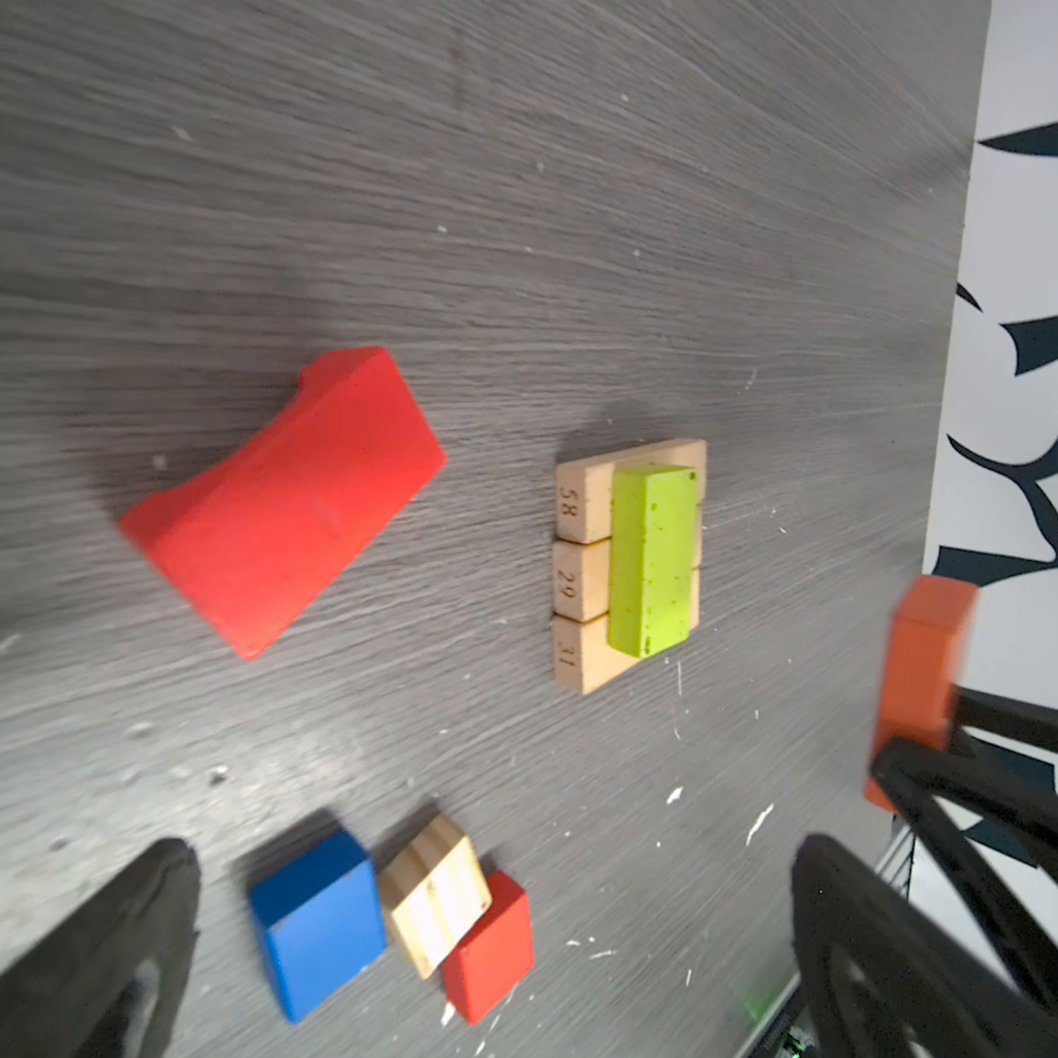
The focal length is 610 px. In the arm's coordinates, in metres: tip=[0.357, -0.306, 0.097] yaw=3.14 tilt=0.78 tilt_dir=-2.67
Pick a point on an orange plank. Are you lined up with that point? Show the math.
Orange plank: pixel (923, 655)
Going straight down, the gripper lands at: (266, 705)
Offset right in the picture ≈ 0.124 m
Offset up in the picture ≈ 0.010 m
Picture right, in the arm's axes = (cos(yaw), sin(yaw)) = (cos(3.14), sin(3.14)) = (-1.000, 0.002)
Picture up, in the arm's axes = (-sin(yaw), cos(yaw)) = (-0.002, -1.000)
Move = offset right × picture right + offset up × picture up = 0.124 × (-1.000, 0.002) + 0.010 × (-0.002, -1.000) = (-0.124, -0.010) m
Target = tip + move = (0.357, -0.306) + (-0.124, -0.010) = (0.233, -0.316) m
Length of the move = √((-0.124)² + (-0.010)²) = 0.124 m
Lined up (within 0.02 m)? 0.124 ≥ 0.02, so no
